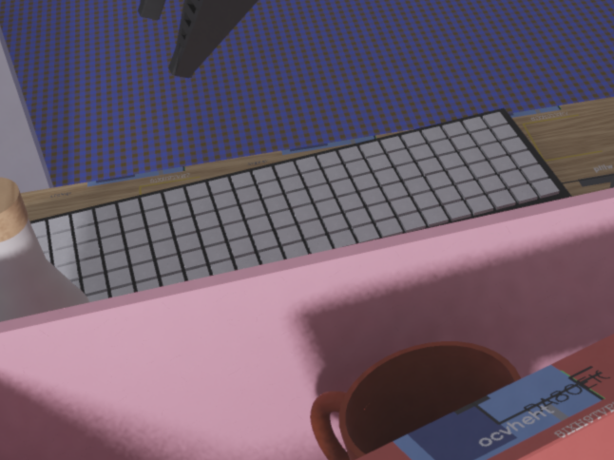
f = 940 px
**Question:** For this image, determine the depth of the keyboard at pixel (x=300, y=206).
**Answer:** 30 inches.

**Question:** Camera-wise, point (x=538, y=167) or point (x=344, y=364), which is closer?
**Answer:** Point (x=344, y=364).

**Question:** How far is point (x=6, y=101) from where the picture was taken?
**Answer:** 69 inches.

**Question:** Estimate the distance that separates the keyboard at pixel (x=300, y=206) and point (x=538, y=167).
**Answer:** 8 inches.

**Question:** Using depth, how far is point (x=6, y=101) from point (x=336, y=14)?
**Answer:** 47 inches.

